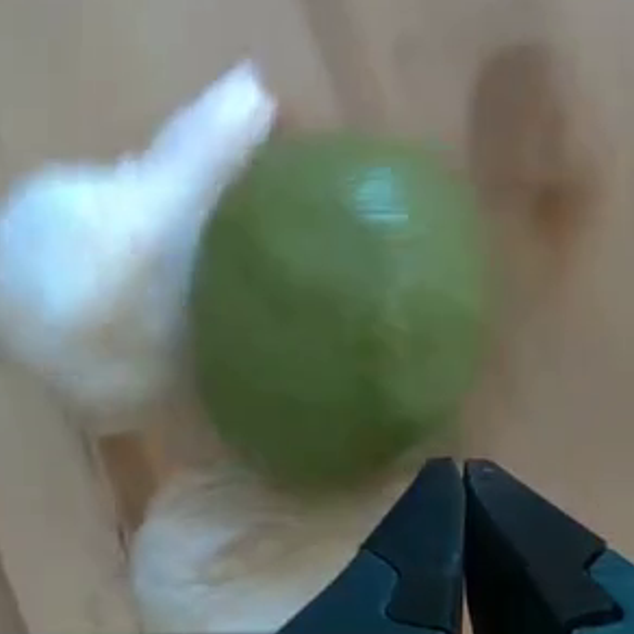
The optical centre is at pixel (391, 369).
Suppose the camera sits at the origin with axes x forward, y right, z up. Where, in inches, is the whitish garlic bulb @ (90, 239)?
Answer: (5.0, -2.2, 0.9)
